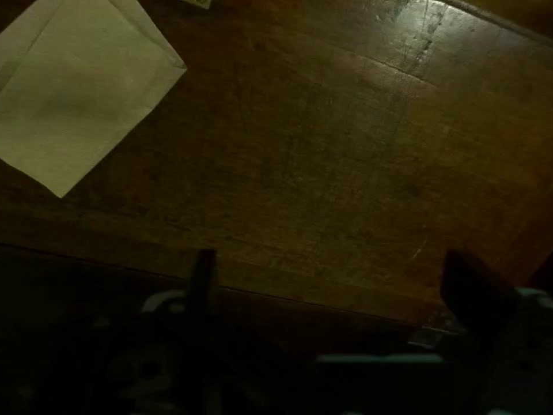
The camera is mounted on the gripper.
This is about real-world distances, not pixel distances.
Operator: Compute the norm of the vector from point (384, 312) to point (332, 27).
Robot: 33.4 cm
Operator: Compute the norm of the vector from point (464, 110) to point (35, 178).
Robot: 39.4 cm
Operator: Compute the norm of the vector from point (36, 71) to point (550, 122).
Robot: 45.7 cm
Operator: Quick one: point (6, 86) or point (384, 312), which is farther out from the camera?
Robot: Point (384, 312)
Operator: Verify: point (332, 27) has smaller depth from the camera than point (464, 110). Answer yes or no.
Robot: Yes
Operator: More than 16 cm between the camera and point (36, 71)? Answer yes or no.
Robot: Yes
